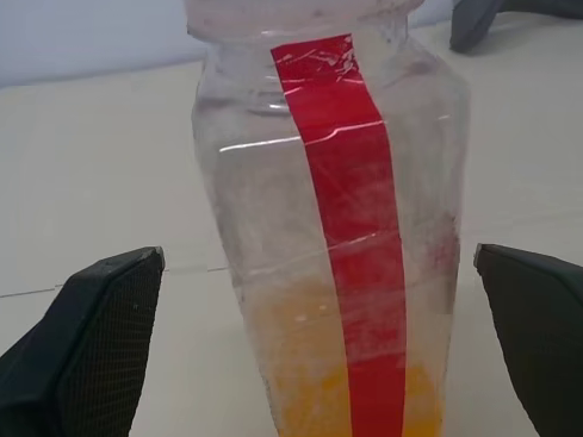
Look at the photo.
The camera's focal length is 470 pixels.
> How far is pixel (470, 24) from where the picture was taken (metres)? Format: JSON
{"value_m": 0.419}
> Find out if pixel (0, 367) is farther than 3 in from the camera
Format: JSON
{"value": false}
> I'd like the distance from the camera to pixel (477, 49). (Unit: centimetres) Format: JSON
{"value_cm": 44.6}
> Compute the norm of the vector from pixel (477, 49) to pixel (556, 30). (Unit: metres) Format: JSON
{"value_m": 0.092}
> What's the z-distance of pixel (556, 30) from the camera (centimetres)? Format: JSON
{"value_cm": 46.5}
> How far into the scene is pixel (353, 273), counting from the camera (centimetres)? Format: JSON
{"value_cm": 8.5}
